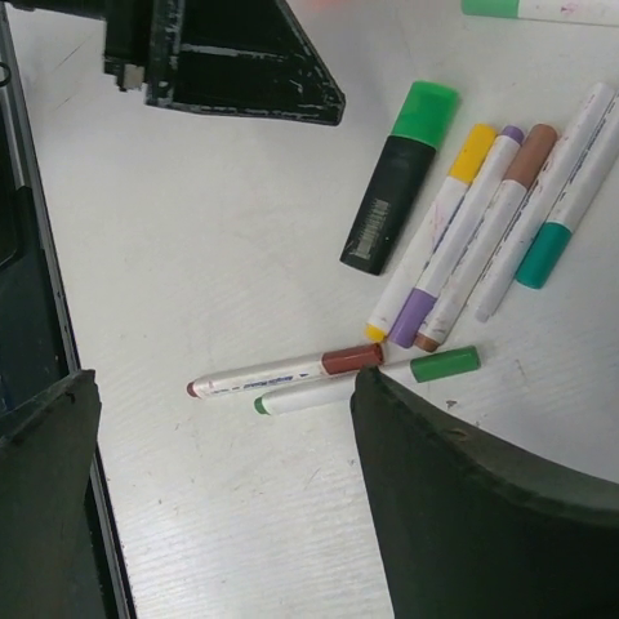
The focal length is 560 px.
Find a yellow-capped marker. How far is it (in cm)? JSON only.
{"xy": [481, 136], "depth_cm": 28.0}
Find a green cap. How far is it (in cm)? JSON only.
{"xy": [432, 102], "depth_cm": 29.1}
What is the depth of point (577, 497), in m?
0.065
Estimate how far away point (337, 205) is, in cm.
32.5
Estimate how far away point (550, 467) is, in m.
0.083
